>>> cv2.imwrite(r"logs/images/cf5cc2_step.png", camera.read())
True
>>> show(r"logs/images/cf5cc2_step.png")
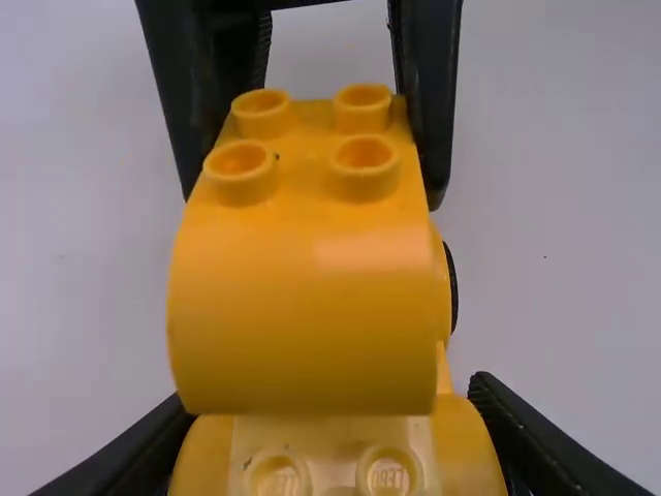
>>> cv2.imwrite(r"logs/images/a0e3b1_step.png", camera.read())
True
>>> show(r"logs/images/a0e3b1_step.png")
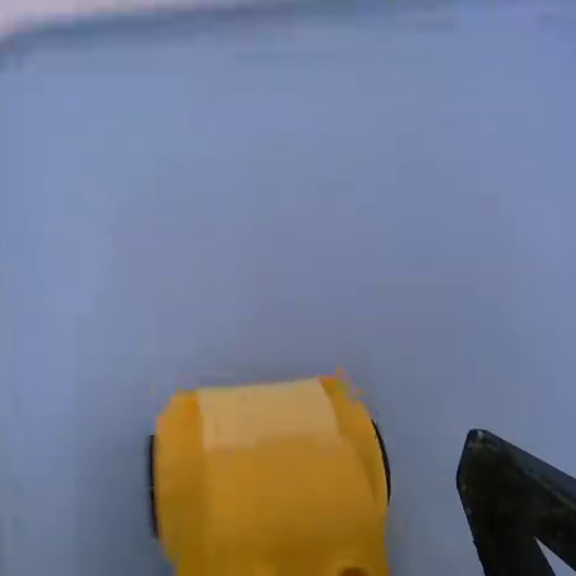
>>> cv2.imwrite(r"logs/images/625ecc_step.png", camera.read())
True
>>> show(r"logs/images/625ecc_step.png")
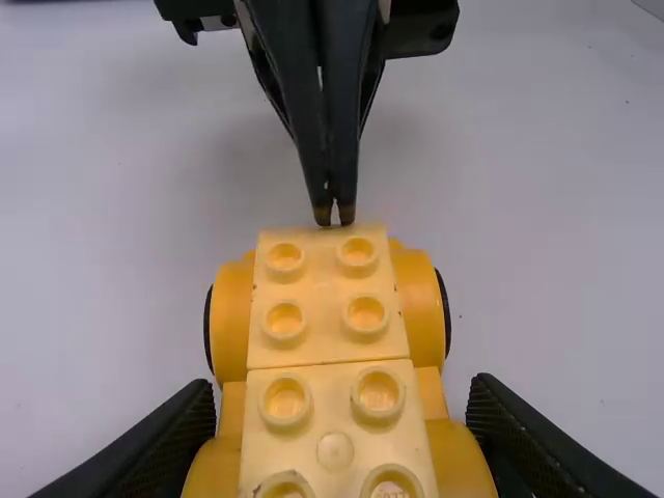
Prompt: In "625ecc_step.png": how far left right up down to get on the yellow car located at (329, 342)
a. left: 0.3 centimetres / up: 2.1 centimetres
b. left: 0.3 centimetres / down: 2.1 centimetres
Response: a

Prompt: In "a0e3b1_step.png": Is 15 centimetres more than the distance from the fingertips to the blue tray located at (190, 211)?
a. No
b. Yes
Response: b

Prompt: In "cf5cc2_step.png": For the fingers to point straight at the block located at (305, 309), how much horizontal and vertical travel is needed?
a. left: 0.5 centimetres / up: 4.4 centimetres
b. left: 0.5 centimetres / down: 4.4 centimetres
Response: a

